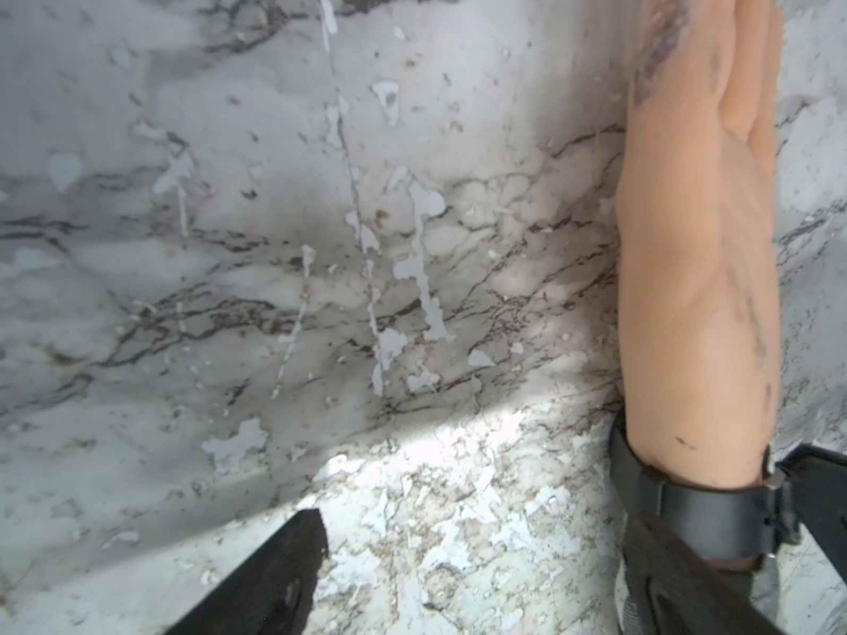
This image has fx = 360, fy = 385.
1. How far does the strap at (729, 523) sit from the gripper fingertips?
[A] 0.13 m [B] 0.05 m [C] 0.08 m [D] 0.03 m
C
